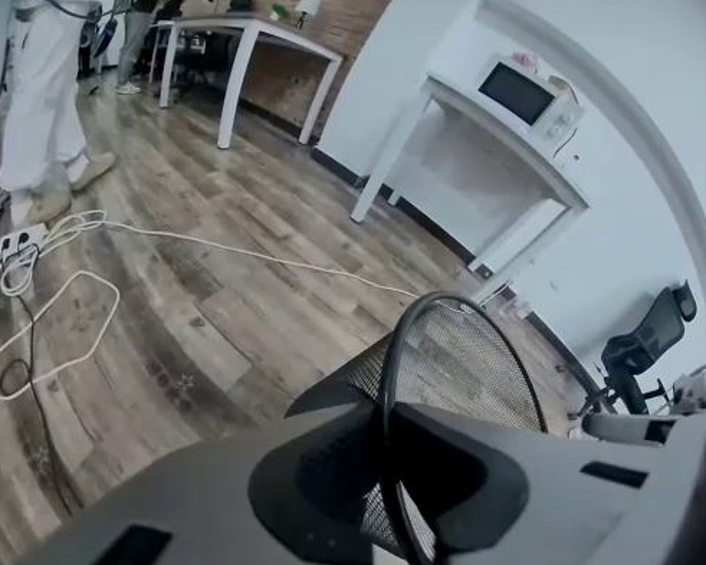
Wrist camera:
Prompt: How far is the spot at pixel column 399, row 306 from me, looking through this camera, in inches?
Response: 33.0 inches or so.

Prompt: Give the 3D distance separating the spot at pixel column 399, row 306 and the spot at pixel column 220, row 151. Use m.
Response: Looks like 1.287 metres.

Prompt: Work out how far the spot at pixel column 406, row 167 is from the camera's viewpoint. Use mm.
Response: 1340 millimetres.

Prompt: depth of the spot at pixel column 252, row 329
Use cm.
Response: Depth: 54.4 centimetres.

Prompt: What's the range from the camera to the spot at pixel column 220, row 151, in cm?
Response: Somewhere near 106.5 centimetres.

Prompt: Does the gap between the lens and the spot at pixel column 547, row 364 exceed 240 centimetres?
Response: no

